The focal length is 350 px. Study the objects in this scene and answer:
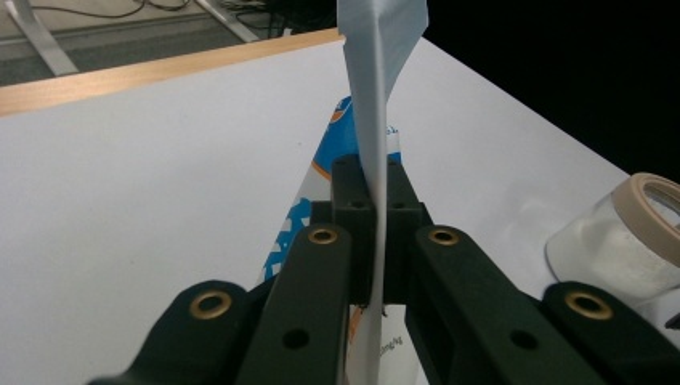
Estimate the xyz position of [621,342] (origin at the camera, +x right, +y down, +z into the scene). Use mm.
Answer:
(43, 23, 53)

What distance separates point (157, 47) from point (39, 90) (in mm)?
1381

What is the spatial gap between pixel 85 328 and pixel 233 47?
1.119ft

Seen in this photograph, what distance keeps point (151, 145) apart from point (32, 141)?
2.92 inches

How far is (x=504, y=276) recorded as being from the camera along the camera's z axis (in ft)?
0.213

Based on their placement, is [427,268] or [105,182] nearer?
[427,268]

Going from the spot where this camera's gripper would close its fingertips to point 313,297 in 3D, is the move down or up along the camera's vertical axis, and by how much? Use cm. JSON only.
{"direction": "down", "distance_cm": 2.3}

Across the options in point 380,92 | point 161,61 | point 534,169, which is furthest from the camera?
point 534,169

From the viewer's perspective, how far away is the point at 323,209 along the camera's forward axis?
9.8 centimetres

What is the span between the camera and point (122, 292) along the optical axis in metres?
0.196

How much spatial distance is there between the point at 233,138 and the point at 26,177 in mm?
139

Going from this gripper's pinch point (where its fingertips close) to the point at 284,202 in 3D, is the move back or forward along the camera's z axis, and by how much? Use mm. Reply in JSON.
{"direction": "forward", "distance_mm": 161}

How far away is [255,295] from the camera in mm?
67

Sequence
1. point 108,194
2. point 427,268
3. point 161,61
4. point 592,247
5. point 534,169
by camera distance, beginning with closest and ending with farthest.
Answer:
point 427,268 → point 108,194 → point 592,247 → point 161,61 → point 534,169

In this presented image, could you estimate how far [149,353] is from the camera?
0.051m

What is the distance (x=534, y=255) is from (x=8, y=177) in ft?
1.320

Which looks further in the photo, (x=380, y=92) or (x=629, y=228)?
(x=629, y=228)

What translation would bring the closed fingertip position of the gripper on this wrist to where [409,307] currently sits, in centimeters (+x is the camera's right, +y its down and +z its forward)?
(1.2, 3.2, -2.5)

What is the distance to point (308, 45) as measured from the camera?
468 mm

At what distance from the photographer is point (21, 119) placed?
0.825ft

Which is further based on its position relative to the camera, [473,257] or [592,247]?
[592,247]

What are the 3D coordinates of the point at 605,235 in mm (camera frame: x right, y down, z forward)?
(201, 32, 262)

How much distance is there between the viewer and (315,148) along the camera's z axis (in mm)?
320

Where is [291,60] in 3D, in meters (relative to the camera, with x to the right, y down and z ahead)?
(-0.057, -0.156, 0.407)

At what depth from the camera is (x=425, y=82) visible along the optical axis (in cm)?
46.4

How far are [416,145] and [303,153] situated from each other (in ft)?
0.416

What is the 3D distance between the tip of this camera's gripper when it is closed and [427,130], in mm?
306
